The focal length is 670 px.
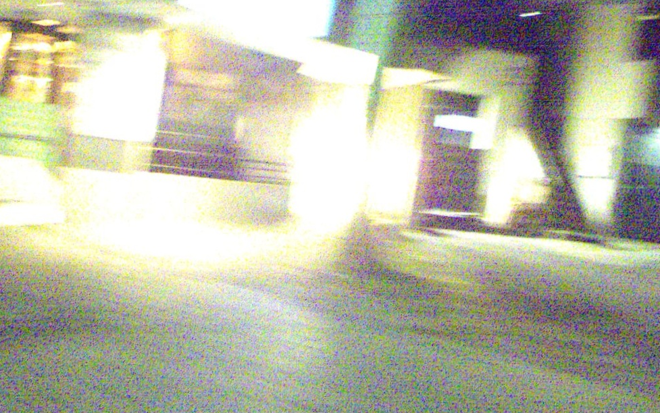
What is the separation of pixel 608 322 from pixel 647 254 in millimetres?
6838

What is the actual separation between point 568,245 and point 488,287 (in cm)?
585

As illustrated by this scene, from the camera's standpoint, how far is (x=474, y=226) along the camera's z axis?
49.9 feet

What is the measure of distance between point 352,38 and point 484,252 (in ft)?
15.5

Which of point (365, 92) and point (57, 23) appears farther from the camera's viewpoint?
point (57, 23)

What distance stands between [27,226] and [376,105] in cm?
446

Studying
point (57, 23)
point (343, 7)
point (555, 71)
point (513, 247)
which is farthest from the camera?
point (555, 71)

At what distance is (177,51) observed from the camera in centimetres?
1432

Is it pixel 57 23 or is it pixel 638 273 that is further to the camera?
pixel 638 273

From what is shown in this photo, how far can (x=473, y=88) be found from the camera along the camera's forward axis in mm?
16698

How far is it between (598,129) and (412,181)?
21.9 ft

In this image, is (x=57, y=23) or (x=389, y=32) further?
(x=57, y=23)

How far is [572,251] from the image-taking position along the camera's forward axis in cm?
1340

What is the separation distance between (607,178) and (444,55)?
6.68 meters

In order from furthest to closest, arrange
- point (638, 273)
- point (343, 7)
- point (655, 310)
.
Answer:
point (638, 273), point (655, 310), point (343, 7)

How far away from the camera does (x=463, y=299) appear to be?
7.86 m

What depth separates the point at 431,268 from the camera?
913 cm

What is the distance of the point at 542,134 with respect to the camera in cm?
1802

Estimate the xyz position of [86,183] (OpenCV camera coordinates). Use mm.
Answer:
(-3105, -282, 8208)

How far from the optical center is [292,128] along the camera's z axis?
42.2 ft

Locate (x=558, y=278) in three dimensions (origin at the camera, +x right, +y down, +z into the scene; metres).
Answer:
(3.28, 0.97, 10.22)

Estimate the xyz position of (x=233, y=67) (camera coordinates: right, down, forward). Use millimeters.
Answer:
(-2008, -2767, 13524)

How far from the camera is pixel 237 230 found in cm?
938
